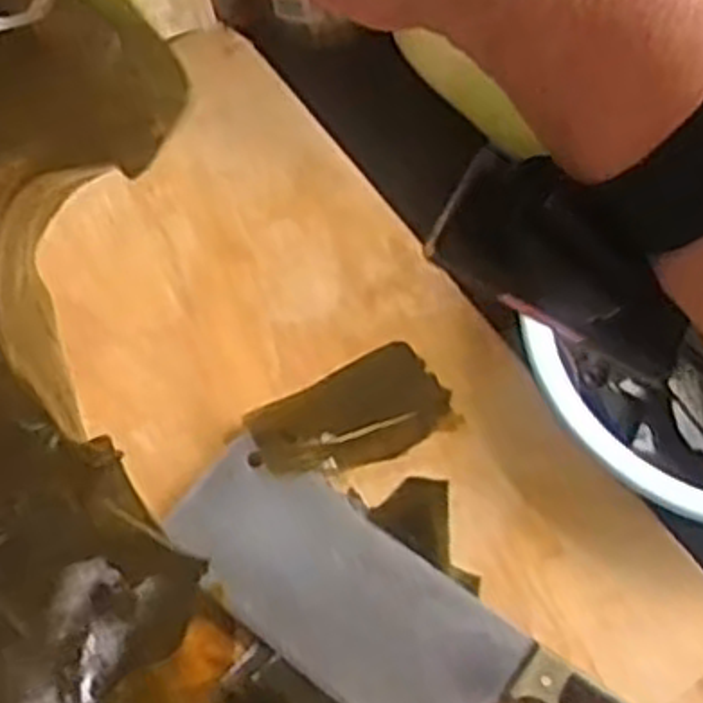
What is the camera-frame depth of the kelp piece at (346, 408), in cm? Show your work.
Edge pixels: (254, 466), (434, 375)
True size parallel to the image plane: about 10.4 cm
Size in the image = sqrt((434 - 254)^2 + (466 - 375)^2) = 202 px
Focal length: about 1090 px
Depth = focal length * true size / size in the image = 1090 * 10.4 / 202 = 56.1 cm
